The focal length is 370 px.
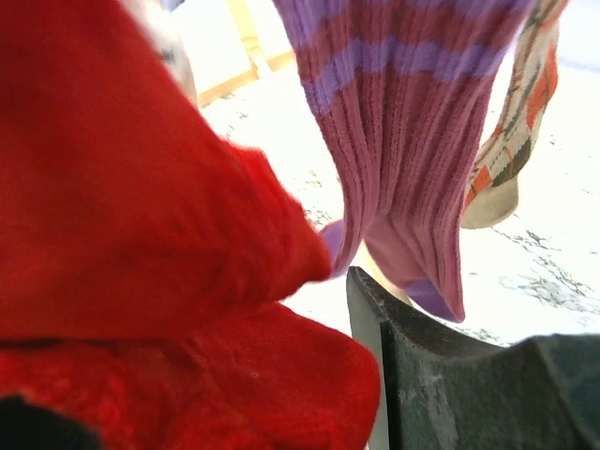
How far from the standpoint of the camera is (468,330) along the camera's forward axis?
319 mm

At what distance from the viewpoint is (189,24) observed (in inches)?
24.66

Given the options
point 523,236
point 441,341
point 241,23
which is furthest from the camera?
point 241,23

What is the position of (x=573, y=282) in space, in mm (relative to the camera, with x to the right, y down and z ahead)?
(237, 48, 318)

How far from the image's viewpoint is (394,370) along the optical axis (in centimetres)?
7.1

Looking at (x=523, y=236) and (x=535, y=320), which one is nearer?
(x=535, y=320)

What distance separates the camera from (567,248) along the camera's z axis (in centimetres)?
33.1

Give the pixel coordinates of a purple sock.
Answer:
(403,142)

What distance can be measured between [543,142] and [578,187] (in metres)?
0.061

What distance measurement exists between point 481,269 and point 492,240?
3.3 centimetres

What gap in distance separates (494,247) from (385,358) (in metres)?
0.316

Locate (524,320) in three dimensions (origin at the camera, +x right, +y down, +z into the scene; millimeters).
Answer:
(191, 80, 313)

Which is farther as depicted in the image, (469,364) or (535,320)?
(535,320)

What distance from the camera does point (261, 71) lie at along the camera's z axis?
526 mm

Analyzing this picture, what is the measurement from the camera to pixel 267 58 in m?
0.504

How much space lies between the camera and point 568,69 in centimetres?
41.8

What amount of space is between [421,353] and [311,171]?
380 mm

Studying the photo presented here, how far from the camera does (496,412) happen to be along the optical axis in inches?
1.56
